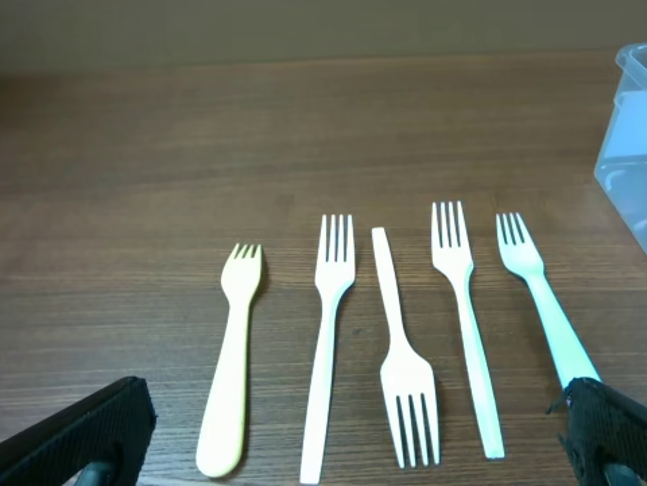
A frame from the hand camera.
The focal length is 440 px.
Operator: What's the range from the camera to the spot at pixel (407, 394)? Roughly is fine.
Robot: About 23 centimeters.
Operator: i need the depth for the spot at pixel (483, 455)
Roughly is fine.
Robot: About 21 centimeters.
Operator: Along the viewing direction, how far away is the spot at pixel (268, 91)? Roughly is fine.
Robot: About 52 centimeters.
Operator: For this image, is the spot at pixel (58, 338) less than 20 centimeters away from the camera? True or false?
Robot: False.
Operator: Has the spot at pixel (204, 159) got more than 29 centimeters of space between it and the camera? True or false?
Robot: True.
